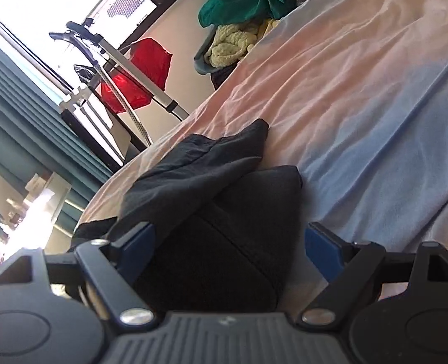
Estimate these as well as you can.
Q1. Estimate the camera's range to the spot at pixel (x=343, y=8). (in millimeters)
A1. 476 mm.

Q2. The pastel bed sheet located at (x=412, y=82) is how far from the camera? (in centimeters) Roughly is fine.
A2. 30 cm.

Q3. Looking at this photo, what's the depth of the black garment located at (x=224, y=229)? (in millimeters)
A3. 252 mm.

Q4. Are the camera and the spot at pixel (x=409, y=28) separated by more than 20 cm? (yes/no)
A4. Yes.

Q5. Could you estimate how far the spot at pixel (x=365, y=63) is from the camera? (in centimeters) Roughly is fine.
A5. 38 cm.

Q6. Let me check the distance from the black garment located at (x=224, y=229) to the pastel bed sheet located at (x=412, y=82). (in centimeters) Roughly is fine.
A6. 26 cm.

